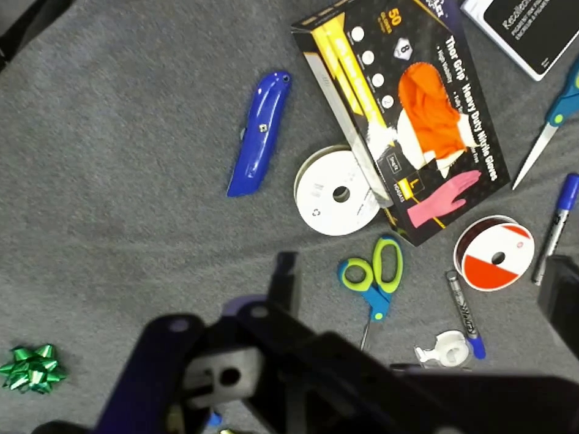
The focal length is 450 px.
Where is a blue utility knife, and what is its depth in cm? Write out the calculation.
Position in the image: (259, 135)
Edges: (244, 195), (277, 72)
Size in pixels = sqrt((277 - 244)**2 + (195 - 72)**2) = 127 px
Real size ~ 13.3 cm
Distance = focal length * real size / size in pixels = 450 * 13.3 / 127 = 47.1 cm
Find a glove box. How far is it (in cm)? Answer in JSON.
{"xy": [409, 117], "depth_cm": 41.9}
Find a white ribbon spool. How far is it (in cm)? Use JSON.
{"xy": [322, 190], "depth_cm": 48.9}
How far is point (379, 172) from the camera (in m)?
0.433
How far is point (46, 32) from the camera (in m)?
0.388
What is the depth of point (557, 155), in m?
0.560
